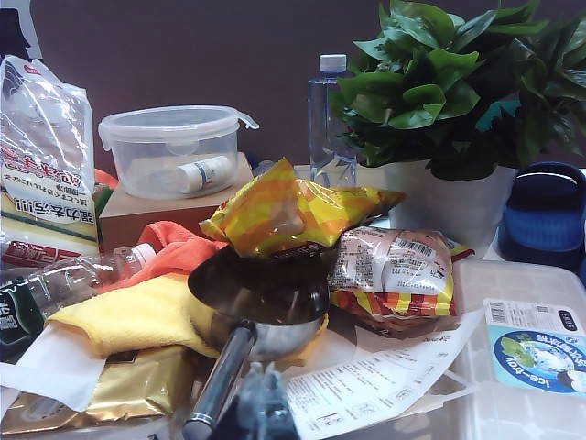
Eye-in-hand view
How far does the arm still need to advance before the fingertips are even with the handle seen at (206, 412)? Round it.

7cm

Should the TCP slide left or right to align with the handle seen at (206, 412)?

left

